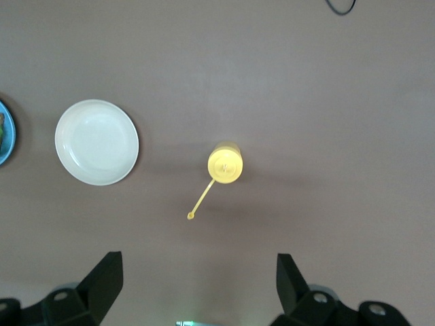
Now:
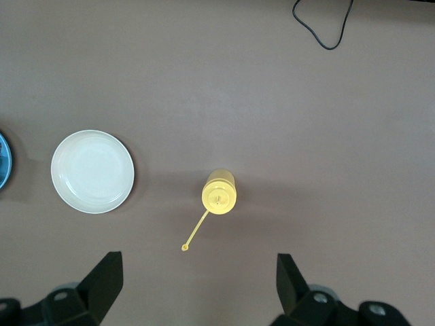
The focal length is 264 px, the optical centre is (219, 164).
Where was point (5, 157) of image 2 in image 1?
[9, 128]
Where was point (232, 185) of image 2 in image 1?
[239, 154]
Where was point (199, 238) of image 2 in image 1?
[204, 210]
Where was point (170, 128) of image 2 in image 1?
[175, 99]
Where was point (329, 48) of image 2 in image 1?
[341, 13]
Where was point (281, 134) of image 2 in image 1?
[289, 105]
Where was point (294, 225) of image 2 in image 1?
[299, 198]
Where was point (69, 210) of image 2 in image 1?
[74, 182]
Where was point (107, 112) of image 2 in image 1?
[110, 81]
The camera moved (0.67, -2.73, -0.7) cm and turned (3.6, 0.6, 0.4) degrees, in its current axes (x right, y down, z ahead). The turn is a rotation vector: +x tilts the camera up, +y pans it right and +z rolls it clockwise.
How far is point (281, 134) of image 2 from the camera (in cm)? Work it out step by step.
Match in image 1: (289, 105)
Lens distortion: small
Without the rotation = (289, 105) rotated by (-3.6, -0.6, -0.4) degrees = (285, 122)
Disparity in y = 122 - 134 = -12 px
Pixels from centre = 122 - 164 = -42 px
Depth = (focal length * move down - pixels from centre * move ahead) / disparity = (264 * (-2.73) - (-42) * (-0.7)) / (-12) = (-720.72 - 29.4) / (-12) = -750.12 / (-12) = 62.5 cm
